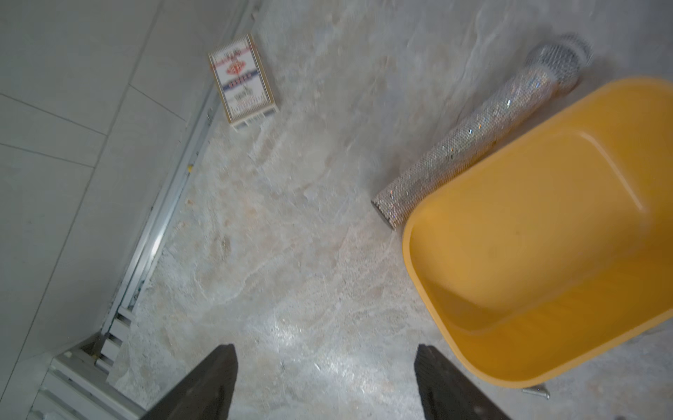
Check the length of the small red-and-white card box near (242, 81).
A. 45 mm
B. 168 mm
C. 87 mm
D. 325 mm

C

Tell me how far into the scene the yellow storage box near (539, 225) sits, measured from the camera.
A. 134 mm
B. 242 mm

B

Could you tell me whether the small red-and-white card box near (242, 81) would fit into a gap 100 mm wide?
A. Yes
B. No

A

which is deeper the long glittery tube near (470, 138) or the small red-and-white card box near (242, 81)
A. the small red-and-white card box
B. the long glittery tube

A

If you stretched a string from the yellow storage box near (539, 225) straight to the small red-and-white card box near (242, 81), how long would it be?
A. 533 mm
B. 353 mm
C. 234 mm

B

